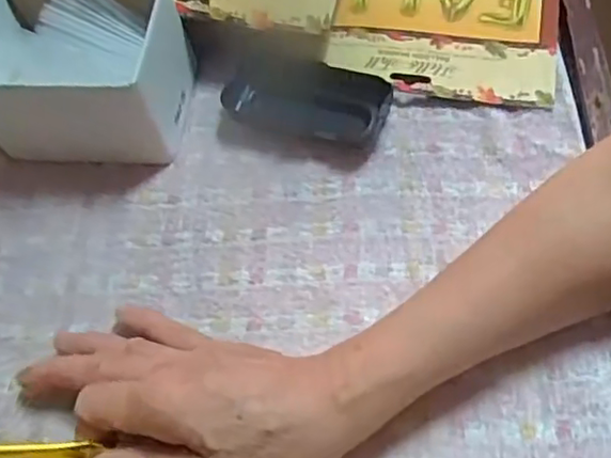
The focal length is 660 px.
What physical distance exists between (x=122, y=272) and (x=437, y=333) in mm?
204

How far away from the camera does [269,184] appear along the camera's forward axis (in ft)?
1.406

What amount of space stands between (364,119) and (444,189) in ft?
0.239

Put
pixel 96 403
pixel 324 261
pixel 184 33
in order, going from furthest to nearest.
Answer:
pixel 184 33 > pixel 324 261 > pixel 96 403

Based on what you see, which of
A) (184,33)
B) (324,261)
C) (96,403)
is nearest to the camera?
(96,403)

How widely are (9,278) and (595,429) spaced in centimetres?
35.1

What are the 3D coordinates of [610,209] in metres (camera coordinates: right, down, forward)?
(0.140, -0.009, 0.290)

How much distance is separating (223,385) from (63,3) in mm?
278

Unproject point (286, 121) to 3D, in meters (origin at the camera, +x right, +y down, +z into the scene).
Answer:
(-0.012, -0.073, 0.445)

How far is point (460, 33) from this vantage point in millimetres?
455

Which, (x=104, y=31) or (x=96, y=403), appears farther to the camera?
(x=104, y=31)

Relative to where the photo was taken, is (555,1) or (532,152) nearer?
(532,152)

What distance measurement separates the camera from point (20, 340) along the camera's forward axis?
15.87 inches

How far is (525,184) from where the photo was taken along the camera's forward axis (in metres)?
0.399

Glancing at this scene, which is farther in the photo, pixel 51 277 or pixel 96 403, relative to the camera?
pixel 51 277

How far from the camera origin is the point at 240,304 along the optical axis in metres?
0.392

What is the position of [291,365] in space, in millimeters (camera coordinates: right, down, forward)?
(-7, 66, 324)

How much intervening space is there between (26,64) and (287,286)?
0.214 meters

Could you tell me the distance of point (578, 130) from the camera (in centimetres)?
41.4

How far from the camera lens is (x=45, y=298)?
0.413 metres

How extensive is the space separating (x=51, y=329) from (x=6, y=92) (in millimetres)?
140

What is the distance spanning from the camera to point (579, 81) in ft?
1.399

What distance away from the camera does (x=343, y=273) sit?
0.389 meters
